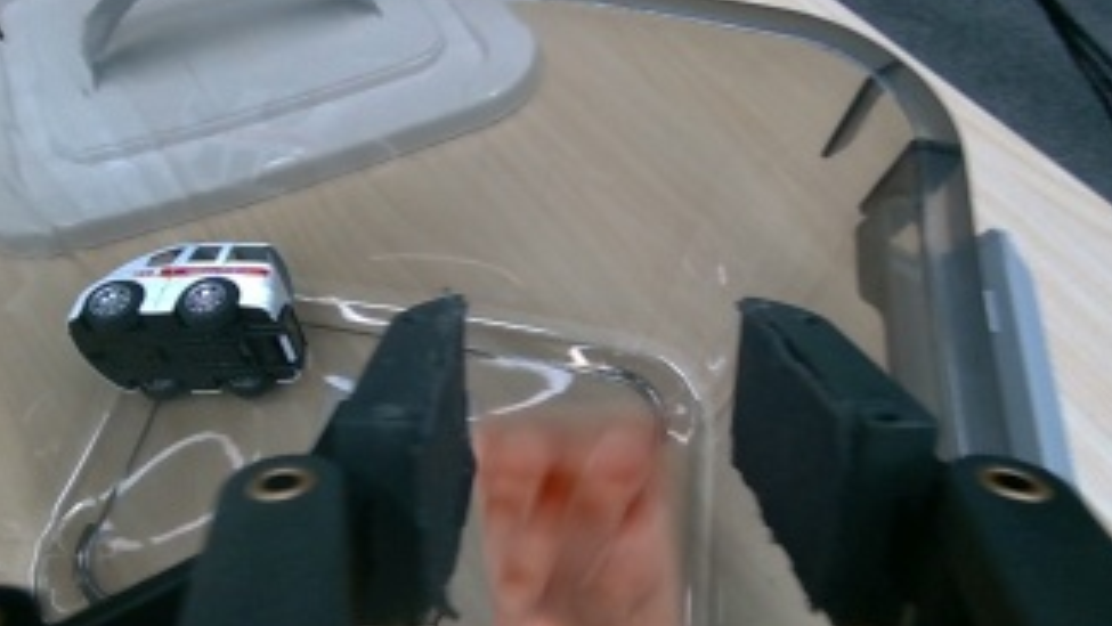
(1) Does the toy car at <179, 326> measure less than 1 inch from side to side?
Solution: No.
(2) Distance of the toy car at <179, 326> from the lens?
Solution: 8.4 inches.
